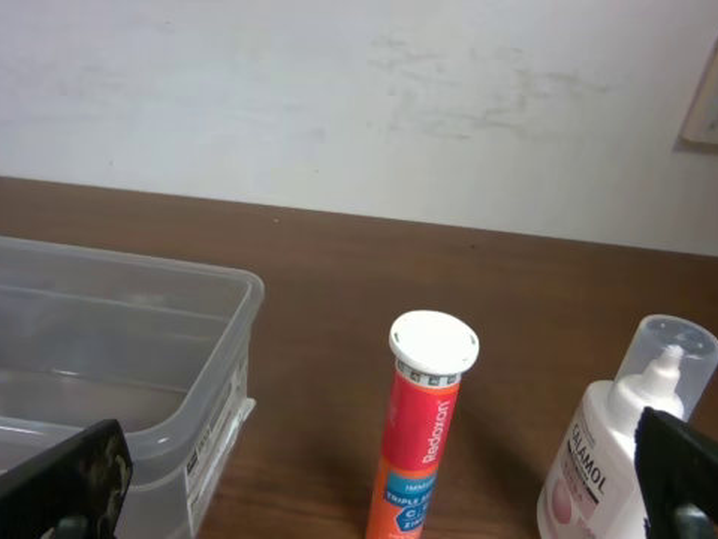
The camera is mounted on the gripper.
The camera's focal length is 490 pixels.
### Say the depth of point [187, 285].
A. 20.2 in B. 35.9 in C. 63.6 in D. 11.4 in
D

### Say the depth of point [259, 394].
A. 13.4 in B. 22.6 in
A

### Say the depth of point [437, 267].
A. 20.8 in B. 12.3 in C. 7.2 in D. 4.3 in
A

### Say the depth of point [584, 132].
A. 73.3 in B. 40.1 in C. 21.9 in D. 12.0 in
C

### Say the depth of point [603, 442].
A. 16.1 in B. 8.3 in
B

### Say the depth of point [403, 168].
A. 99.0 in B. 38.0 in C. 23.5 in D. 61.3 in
C

